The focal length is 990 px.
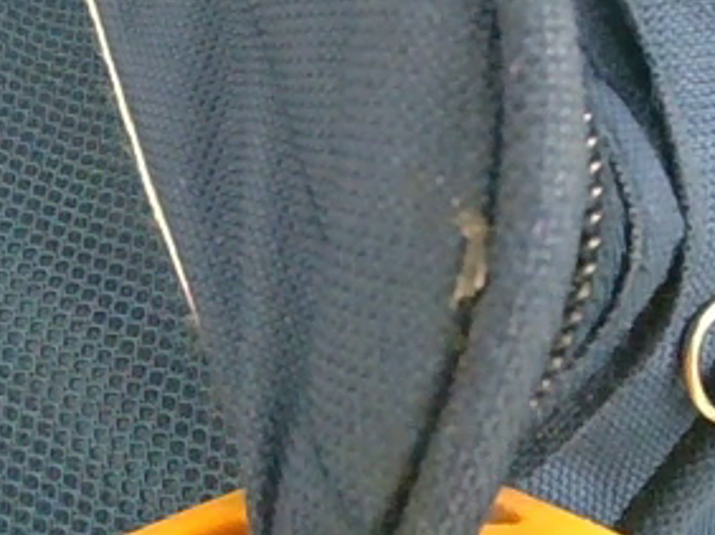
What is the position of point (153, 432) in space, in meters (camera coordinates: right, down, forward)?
(-0.027, 0.022, 0.135)

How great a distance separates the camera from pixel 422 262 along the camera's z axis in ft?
0.243

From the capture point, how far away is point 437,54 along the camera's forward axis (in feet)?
0.246

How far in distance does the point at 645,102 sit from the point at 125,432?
0.083 metres

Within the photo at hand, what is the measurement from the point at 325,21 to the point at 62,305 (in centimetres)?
7.6

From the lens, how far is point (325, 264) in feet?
0.265

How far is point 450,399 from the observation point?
0.072 m

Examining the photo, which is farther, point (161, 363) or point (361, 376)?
point (161, 363)

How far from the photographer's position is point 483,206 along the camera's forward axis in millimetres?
72

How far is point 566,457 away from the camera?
0.321 feet

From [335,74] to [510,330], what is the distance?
2.7 centimetres

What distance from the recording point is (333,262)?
0.080m

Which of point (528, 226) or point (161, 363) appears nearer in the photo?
point (528, 226)

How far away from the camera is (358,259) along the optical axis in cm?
7.8

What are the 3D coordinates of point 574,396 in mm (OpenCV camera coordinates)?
(20, 12, 94)

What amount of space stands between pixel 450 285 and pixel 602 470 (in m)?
0.039
